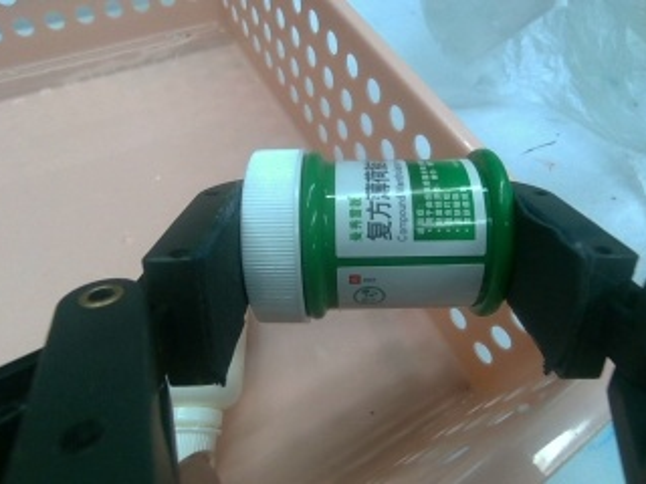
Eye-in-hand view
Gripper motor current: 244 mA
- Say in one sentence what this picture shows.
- A black gripper is holding a green jar with a white lid sideways above a pinkish-orange plastic basket.
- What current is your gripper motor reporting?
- 244 mA
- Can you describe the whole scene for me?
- My black gripper fingers hold a green container with a white ridged lid and a label printed in Chinese characters. Below it is a peach-coloured plastic basket with holes in its sides, and a pale bottle is partly hidden behind the left finger. Some clear, crinkled plastic lies outside the basket at the upper right.
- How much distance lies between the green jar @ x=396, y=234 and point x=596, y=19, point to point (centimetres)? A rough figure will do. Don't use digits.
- thirty-two centimetres
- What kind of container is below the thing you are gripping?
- It is a peach-coloured plastic basket with perforated sides.
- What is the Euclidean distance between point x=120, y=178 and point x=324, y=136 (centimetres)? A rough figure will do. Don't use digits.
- ten centimetres
